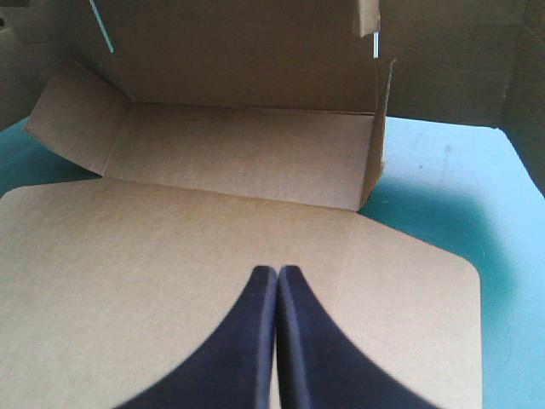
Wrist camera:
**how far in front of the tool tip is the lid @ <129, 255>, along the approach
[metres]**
0.213 metres

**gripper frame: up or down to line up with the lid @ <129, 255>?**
down

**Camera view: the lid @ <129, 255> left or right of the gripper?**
left

